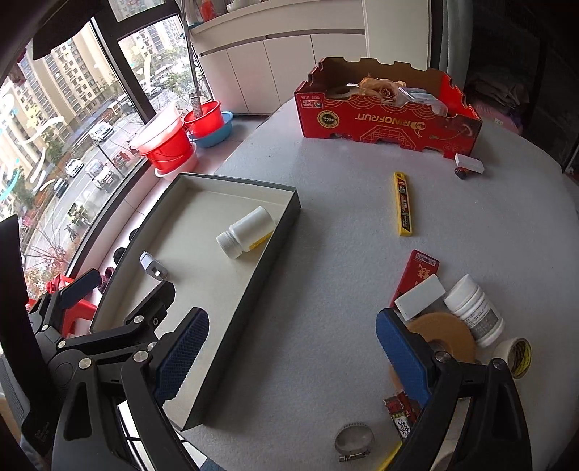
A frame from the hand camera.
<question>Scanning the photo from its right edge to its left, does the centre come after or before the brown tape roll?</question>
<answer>after</answer>
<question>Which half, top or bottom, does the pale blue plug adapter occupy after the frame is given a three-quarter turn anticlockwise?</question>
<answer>top</answer>
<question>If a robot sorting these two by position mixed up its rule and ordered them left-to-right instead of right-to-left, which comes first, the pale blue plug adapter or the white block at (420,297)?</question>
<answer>the pale blue plug adapter</answer>
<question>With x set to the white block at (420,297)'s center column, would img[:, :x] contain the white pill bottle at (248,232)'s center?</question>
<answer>yes</answer>
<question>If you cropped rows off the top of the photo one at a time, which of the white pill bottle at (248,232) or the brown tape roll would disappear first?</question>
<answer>the white pill bottle</answer>
